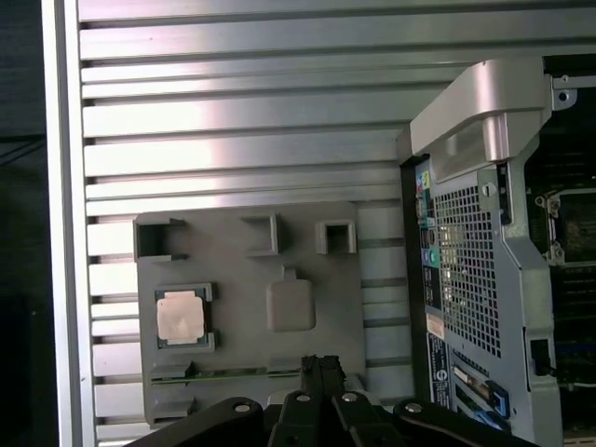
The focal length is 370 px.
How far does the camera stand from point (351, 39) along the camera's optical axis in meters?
0.378

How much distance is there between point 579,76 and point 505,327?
14.9cm

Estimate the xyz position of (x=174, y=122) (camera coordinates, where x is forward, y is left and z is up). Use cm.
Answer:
(37.3, 12.3, 10.6)

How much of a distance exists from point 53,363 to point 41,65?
988 mm

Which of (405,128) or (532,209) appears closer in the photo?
(405,128)

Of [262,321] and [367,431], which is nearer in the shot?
[367,431]

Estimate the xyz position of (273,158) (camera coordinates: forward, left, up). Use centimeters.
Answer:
(37.3, 2.3, 6.9)

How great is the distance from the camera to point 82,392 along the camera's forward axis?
362 millimetres

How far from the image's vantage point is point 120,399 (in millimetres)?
363

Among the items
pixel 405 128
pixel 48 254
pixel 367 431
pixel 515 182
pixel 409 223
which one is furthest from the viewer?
pixel 48 254

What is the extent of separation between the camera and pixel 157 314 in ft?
1.132

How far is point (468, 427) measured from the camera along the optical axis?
0.314ft

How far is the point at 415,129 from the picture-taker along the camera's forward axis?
0.308 meters

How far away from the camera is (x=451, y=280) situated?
0.962ft

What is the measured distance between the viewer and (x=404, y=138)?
1.102 ft

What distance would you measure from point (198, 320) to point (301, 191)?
15.9cm

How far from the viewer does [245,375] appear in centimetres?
34.0

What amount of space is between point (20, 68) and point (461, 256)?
1.524 metres

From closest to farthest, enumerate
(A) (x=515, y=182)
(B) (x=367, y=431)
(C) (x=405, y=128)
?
(B) (x=367, y=431) → (A) (x=515, y=182) → (C) (x=405, y=128)

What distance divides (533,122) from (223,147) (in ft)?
0.872

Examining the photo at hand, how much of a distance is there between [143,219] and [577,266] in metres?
0.412

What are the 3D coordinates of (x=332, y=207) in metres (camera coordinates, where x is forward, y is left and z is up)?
(0.368, -0.036, 0.020)

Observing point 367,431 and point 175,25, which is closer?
point 367,431
